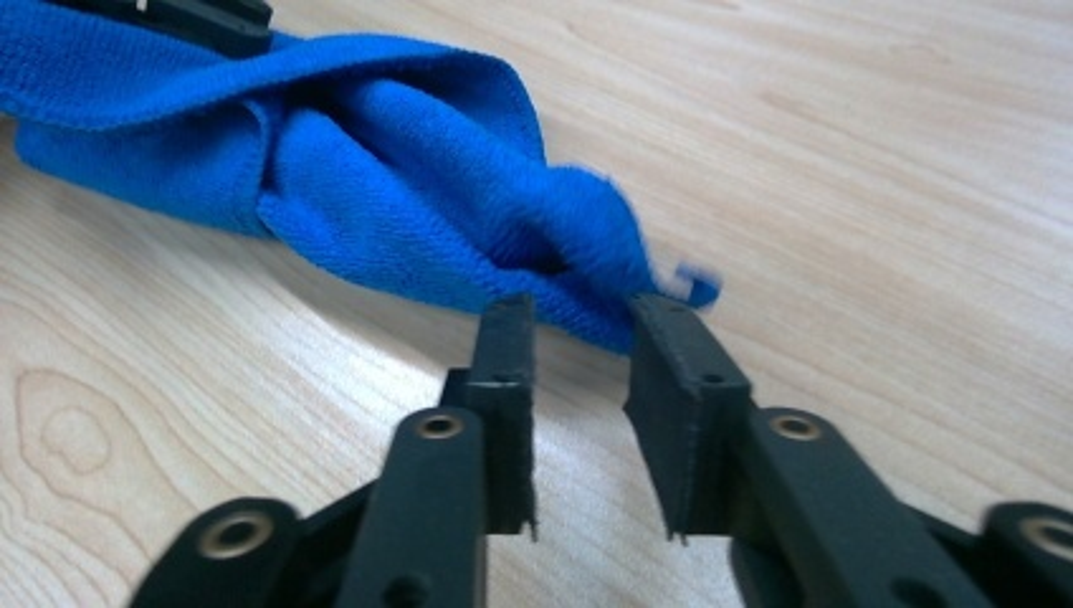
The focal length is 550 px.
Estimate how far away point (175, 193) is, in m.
0.172
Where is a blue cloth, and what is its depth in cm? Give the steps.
Pixel: (347, 145)
Endpoints: (302, 255), (357, 36)
Size in pixels = √((357 - 302)² + (255 - 36)²) = 226 px
Physical size ≈ 6.6 cm
Distance = focal length · physical size / size in pixels = 550 · 6.6 / 226 = 16.1 cm
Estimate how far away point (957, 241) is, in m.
0.160
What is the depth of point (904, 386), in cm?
13.6
